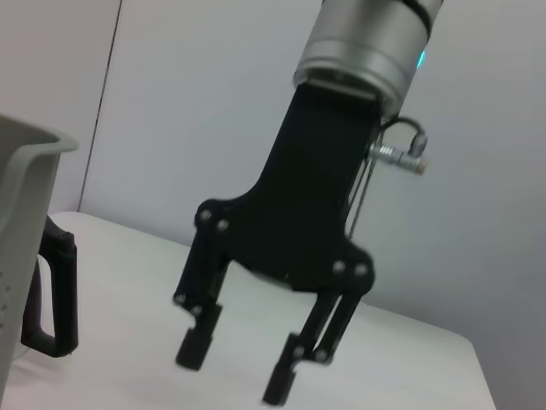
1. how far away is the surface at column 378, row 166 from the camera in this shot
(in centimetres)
84.9 centimetres
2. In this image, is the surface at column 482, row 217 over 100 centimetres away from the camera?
no
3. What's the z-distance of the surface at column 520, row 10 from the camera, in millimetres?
800 millimetres
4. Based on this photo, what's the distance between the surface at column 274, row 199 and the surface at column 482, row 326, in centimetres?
62.7 centimetres
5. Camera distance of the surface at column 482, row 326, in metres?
0.856 metres
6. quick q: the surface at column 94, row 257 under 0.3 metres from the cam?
no
